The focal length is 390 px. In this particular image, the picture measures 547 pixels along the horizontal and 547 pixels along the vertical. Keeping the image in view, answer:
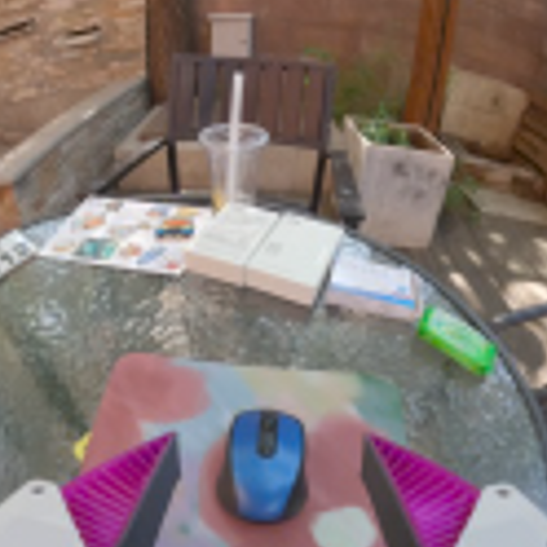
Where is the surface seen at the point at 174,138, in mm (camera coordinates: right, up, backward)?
(-294, 406, -1082)

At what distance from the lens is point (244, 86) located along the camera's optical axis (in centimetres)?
102.7

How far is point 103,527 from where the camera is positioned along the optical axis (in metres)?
0.081

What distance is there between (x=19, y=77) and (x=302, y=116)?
3.070m

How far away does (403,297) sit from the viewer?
1.297 feet

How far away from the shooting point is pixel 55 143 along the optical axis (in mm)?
1587

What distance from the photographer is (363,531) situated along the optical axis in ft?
0.738

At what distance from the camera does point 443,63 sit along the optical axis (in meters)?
1.710

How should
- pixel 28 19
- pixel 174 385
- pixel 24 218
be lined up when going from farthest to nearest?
1. pixel 28 19
2. pixel 24 218
3. pixel 174 385

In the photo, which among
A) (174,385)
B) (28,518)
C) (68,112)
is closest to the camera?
(28,518)

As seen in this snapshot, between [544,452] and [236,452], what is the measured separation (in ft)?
0.957

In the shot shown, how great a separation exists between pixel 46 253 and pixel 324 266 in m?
0.353

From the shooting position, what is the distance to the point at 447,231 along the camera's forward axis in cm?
199.1

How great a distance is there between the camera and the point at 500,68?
2649 mm

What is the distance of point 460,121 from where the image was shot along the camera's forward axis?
2891 millimetres

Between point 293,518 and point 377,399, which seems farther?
point 377,399

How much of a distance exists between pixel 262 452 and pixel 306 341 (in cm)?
13.8

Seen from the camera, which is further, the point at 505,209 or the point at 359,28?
the point at 359,28

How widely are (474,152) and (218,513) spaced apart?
3.529 m

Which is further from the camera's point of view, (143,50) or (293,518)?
(143,50)

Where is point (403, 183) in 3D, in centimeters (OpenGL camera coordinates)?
(56.0, 39.7, -157.5)

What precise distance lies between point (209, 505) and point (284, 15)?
323.6 cm

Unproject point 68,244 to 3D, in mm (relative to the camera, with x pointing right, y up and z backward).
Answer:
(-270, 42, -459)
